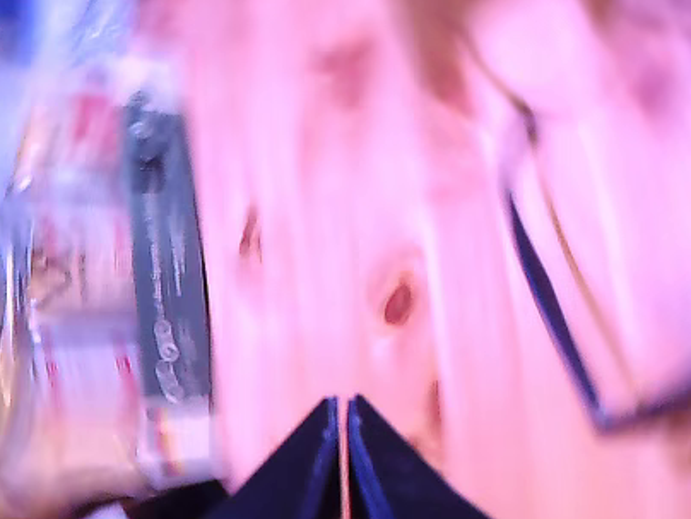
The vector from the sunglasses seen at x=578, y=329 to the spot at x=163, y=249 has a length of 310 millimeters.
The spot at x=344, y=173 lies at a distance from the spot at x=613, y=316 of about 175 millimeters.
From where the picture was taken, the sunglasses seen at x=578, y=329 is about 303 millimeters away.
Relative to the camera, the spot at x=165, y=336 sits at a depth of 505 millimeters.
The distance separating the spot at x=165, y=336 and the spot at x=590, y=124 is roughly 313 millimeters.
